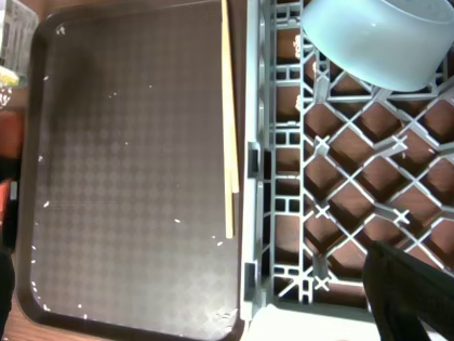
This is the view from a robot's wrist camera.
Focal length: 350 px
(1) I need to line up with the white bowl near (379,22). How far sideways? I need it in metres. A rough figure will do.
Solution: The side offset from the fingertips to the white bowl works out to 0.13 m to the right.
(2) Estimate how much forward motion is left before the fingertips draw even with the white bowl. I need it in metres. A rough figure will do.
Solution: In the gripper's forward direction, the gap from the tips to the white bowl measures 0.18 m.
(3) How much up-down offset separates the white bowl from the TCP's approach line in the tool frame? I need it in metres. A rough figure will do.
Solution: Measured in the wrist cam image, the white bowl's vertical distance from the end effector's aim line is 0.05 m up.
